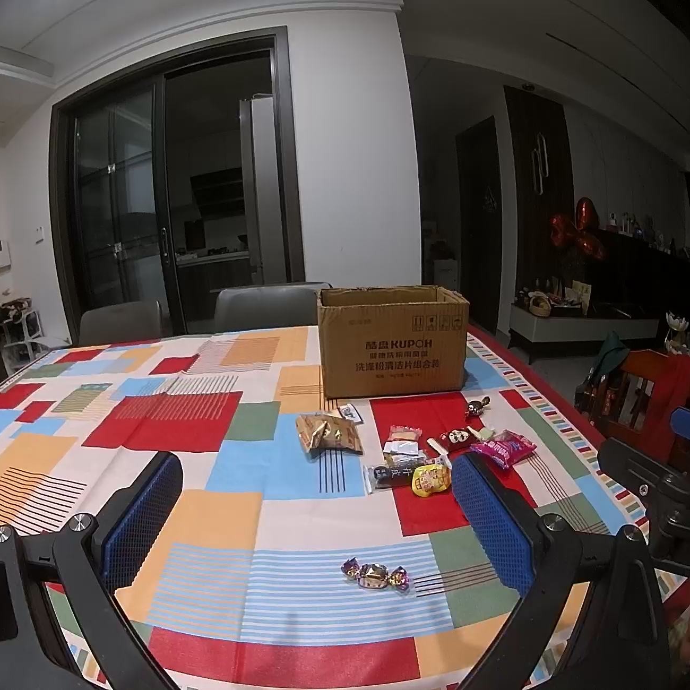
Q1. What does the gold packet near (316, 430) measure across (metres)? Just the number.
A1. 0.041

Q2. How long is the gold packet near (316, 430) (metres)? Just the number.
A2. 0.079

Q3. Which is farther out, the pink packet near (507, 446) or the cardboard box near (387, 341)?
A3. cardboard box

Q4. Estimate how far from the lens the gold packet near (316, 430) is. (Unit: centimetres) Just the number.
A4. 39.8

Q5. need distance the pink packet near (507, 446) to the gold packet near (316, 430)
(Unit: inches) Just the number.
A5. 9.4

